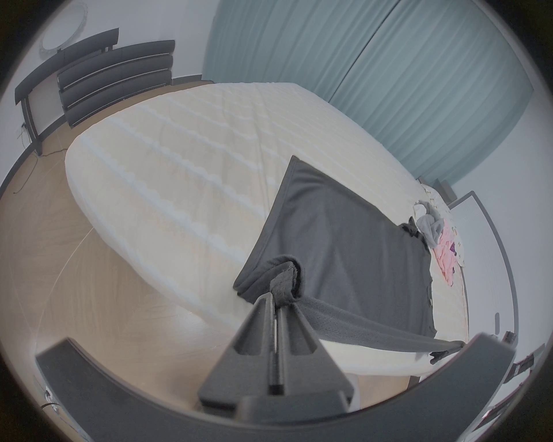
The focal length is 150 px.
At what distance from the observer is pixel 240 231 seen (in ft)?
0.655

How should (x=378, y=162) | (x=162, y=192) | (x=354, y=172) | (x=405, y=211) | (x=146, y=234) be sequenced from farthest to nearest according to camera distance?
(x=378, y=162) → (x=405, y=211) → (x=354, y=172) → (x=162, y=192) → (x=146, y=234)

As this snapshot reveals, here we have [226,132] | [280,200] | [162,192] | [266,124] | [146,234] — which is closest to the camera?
[146,234]

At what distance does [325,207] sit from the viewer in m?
0.285

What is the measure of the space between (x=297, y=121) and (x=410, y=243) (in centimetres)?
56.5

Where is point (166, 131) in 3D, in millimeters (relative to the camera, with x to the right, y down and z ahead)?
(-220, -179, 228)

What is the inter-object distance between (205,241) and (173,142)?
20.2 cm

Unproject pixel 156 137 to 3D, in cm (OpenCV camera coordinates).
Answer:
(-22.5, -15.5, 21.1)

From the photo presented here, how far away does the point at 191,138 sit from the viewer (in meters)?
0.244

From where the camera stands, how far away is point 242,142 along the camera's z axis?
0.955 feet

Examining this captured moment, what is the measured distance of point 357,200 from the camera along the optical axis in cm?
34.7

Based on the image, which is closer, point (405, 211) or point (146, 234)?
point (146, 234)

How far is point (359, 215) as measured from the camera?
1.054 ft

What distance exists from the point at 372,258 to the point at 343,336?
0.172 m

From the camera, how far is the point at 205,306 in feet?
0.490

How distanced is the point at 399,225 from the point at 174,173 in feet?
1.972

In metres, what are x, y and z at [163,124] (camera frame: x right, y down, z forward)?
(-0.237, -0.201, 0.233)

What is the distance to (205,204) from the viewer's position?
0.195 m

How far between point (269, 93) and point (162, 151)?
0.612 metres

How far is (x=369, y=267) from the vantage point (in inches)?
10.15

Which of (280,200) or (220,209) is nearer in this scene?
(220,209)

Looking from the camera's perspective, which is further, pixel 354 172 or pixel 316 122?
pixel 316 122

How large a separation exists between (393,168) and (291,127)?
758mm
